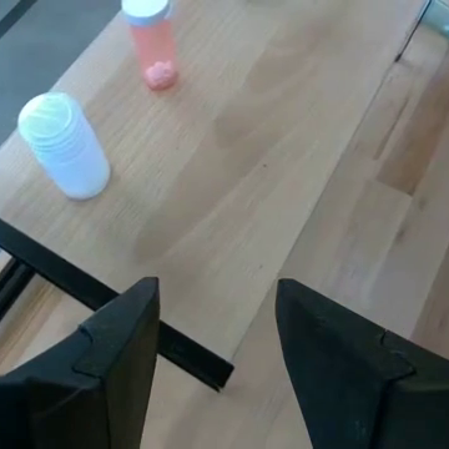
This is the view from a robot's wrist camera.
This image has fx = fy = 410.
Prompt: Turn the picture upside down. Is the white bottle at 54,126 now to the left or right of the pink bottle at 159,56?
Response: Right

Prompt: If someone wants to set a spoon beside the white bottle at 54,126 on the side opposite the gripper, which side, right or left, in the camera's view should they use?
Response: Left

